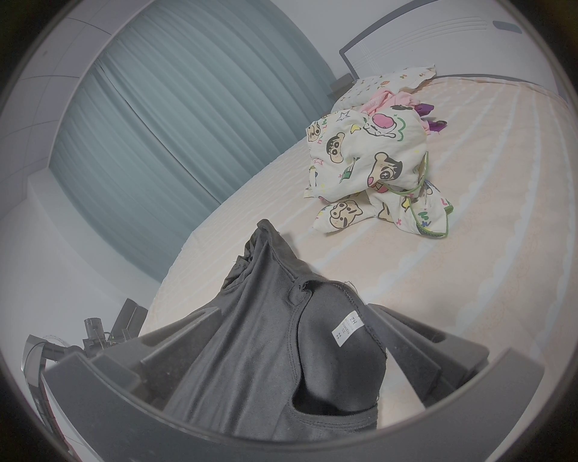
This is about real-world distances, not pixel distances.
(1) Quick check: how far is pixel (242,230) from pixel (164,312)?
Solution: 451 millimeters
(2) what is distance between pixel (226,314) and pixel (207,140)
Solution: 1512 millimeters
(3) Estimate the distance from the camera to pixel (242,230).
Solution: 474 millimeters
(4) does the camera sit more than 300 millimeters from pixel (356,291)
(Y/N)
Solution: N
